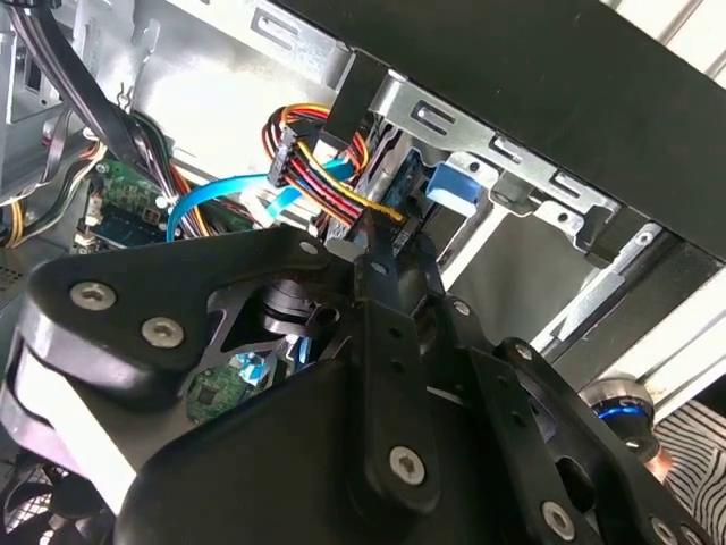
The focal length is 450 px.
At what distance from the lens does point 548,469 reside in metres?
0.075

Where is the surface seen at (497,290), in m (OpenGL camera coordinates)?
(0.076, -0.011, -0.250)

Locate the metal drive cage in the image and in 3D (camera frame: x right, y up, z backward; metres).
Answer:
(499, 153), at (0.039, 0.033, -0.127)

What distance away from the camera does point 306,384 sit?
0.257 feet

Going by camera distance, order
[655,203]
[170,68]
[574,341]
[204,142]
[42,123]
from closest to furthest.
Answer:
[655,203]
[574,341]
[42,123]
[170,68]
[204,142]

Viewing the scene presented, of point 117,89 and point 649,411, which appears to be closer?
point 117,89

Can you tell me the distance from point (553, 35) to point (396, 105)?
0.041 m

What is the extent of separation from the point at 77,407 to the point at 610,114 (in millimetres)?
132

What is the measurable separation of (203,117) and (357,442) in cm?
27.7

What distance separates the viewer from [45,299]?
0.065m

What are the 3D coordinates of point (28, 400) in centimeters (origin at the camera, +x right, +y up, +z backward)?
(-5.3, -2.1, -7.1)

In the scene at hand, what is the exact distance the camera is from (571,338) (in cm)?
16.0

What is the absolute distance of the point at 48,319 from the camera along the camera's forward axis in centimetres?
6.3

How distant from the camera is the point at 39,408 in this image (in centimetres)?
7.0

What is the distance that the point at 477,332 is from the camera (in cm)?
11.9

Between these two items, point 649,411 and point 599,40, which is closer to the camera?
point 599,40

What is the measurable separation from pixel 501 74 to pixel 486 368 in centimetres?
7.2

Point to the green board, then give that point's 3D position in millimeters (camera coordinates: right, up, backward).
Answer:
[131, 199], at (-157, 49, -306)

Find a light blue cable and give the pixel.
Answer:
(212, 190)

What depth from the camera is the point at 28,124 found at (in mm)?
207
